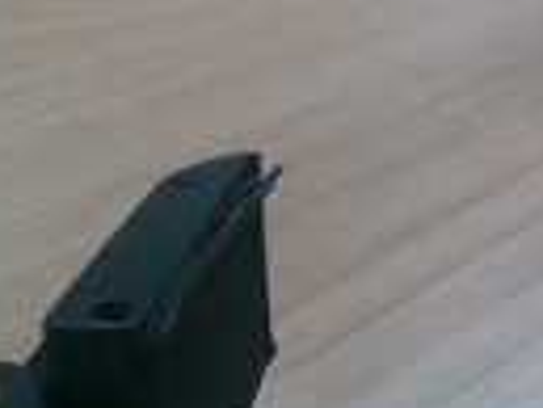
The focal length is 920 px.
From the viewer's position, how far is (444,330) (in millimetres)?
165

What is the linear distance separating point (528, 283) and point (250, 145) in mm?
65

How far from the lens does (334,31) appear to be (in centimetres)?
21.0

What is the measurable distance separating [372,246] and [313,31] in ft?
0.196

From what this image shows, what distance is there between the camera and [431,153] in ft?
0.613

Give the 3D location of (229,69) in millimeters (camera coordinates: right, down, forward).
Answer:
(-9, -30, 207)

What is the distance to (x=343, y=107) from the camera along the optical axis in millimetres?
197

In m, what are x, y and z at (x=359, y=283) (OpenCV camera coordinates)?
(0.017, 0.015, 0.172)

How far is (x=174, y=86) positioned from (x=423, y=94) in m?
0.055

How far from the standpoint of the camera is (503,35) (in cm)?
20.3

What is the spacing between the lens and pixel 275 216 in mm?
184

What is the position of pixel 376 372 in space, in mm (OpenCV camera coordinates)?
(19, 30, 162)

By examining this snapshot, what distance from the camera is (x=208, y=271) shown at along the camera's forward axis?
0.084 metres

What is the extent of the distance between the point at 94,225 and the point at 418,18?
8.5cm

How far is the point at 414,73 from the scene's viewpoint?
20.0 centimetres

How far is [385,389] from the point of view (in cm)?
16.0
